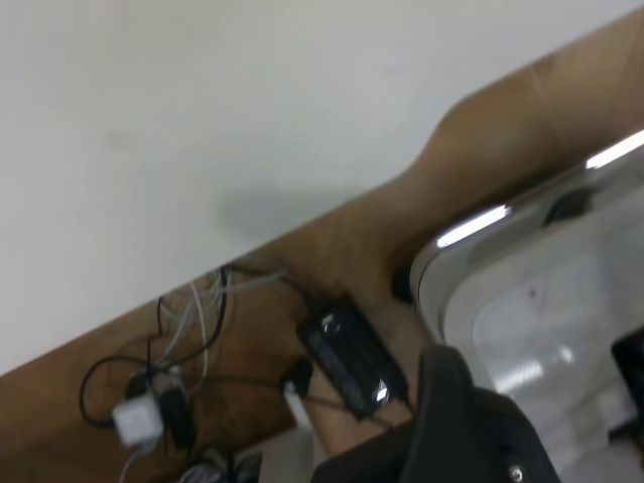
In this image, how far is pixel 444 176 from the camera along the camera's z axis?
93.8 centimetres

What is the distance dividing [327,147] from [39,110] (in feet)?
0.589

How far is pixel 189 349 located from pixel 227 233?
647 mm

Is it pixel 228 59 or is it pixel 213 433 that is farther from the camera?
pixel 213 433

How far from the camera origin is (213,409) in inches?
40.54

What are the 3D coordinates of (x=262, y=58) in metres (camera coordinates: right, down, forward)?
(-0.037, -0.114, 0.389)

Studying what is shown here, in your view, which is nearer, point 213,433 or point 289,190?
point 289,190

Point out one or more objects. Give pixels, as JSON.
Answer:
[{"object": "black power brick", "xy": [351, 354]}]

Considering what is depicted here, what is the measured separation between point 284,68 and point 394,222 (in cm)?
58.5

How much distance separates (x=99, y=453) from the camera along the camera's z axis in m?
1.039

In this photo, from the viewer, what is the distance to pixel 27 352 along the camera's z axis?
411 mm

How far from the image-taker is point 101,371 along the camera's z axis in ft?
3.309

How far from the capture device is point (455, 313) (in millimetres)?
635

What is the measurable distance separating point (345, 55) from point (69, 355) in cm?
79.5

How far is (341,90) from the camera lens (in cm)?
39.3

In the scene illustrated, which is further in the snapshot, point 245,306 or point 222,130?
point 245,306

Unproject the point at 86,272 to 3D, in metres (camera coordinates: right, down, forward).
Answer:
(-0.153, 0.020, 0.405)

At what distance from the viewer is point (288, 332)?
3.316ft
